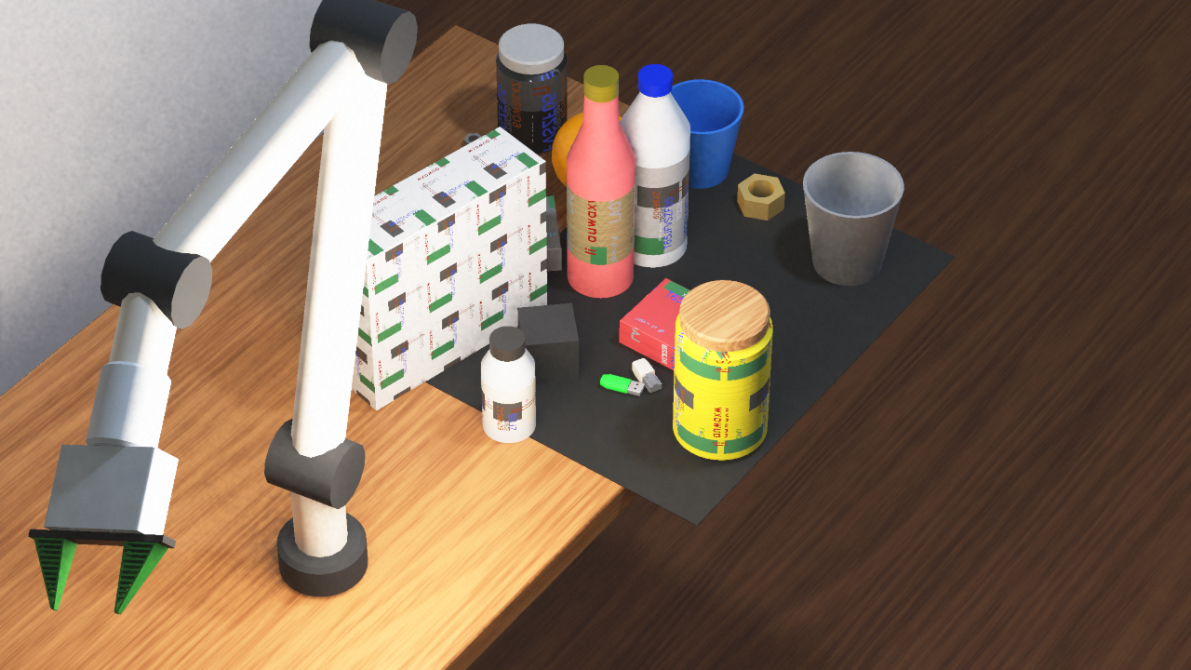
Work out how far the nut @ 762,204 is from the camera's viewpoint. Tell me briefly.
Maybe 2.89 m.

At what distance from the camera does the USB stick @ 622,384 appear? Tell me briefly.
About 2.73 m from the camera.

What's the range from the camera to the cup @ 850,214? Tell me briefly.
Depth: 2.86 m.

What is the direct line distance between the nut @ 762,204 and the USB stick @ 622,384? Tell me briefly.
Roughly 0.26 m in a straight line.

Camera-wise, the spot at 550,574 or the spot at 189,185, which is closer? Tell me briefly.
The spot at 550,574.

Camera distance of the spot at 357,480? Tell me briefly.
The camera is 2.52 m from the spot at 357,480.

